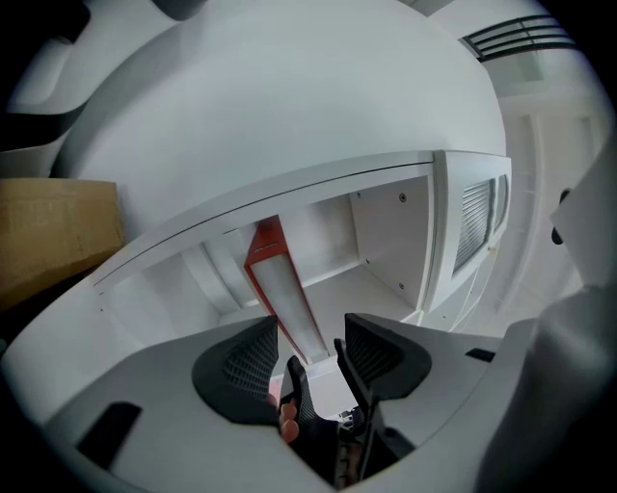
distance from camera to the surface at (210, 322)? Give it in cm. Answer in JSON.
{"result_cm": 32.1}
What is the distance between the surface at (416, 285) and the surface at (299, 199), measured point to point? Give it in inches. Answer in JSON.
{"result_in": 10.0}
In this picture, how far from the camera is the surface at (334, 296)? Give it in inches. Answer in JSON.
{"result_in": 13.8}
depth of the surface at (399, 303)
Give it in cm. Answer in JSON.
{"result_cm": 26.9}
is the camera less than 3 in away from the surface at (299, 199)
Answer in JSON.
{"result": false}
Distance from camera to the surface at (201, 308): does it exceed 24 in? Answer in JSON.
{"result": false}
